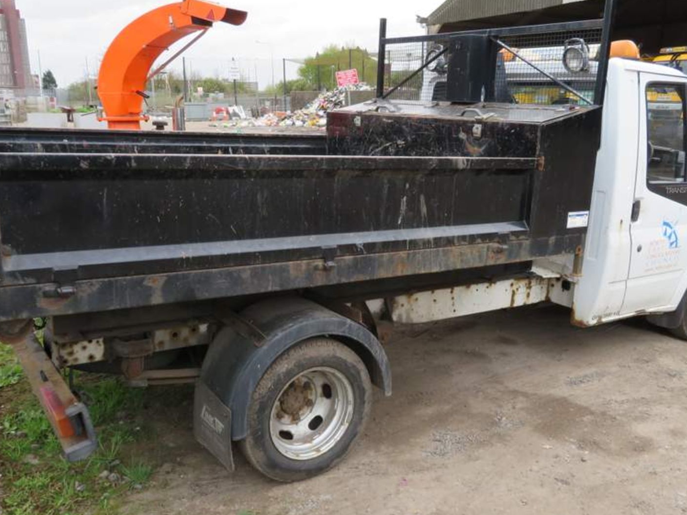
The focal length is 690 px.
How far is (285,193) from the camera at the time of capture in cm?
319

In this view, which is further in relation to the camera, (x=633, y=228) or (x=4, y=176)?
(x=633, y=228)

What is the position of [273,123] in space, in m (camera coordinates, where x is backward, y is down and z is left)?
(-30.61, -5.86, 3.04)

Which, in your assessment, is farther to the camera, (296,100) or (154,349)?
(296,100)

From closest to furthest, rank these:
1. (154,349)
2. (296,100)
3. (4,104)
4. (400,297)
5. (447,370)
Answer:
(154,349) < (400,297) < (447,370) < (4,104) < (296,100)

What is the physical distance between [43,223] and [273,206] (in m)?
0.97

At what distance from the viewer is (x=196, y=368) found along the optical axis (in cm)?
375

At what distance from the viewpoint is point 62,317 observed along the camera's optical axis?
3144 millimetres

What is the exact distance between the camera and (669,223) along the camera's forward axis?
486 centimetres

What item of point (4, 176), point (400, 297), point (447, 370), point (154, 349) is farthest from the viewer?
point (447, 370)

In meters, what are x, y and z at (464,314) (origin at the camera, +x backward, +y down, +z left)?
(-4.40, 0.37, -0.78)

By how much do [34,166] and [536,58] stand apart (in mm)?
3312

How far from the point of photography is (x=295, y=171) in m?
3.17

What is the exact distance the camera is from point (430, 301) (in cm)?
427

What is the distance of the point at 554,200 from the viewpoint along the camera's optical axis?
4162 mm

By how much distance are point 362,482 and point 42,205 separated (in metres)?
2.11

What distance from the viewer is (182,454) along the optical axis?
3.94 meters

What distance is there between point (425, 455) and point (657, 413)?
1.65 metres

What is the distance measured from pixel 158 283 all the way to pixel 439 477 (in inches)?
72.9

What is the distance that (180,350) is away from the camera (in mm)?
3872

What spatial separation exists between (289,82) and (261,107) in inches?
318

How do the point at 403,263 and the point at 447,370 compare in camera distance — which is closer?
the point at 403,263

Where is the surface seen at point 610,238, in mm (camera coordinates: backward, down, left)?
(-4460, -122, -1736)
